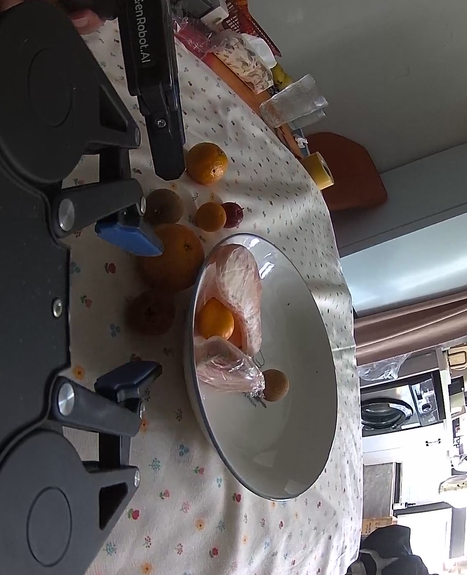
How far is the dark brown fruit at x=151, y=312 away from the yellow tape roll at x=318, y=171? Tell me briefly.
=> About 55.0 cm.
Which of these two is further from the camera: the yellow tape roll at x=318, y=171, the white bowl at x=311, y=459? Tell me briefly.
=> Looks like the yellow tape roll.
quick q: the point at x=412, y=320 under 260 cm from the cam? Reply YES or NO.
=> YES
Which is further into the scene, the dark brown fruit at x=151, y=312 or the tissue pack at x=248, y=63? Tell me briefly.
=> The tissue pack, I'd say.
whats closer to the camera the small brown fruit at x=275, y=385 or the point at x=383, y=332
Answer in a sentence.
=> That's the small brown fruit at x=275, y=385.
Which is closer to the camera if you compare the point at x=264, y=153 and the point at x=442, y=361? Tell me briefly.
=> The point at x=264, y=153, by the look of it.
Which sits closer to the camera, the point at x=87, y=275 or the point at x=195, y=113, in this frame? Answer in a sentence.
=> That's the point at x=87, y=275.
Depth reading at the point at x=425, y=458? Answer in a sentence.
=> It's about 197.3 cm away.
